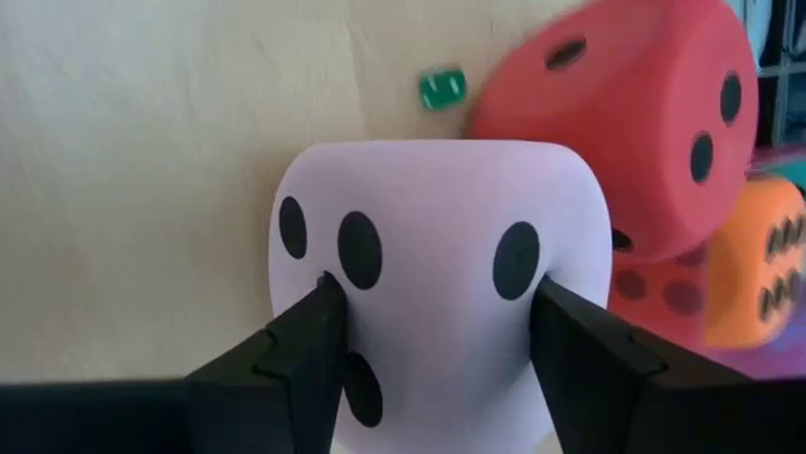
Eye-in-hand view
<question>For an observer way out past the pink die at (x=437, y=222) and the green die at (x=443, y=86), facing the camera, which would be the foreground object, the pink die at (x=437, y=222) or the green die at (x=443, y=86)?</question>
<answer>The green die</answer>
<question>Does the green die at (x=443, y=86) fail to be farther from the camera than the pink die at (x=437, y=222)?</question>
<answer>No</answer>
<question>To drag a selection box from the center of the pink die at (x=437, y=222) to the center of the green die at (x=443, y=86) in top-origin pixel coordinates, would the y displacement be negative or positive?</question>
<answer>Negative</answer>
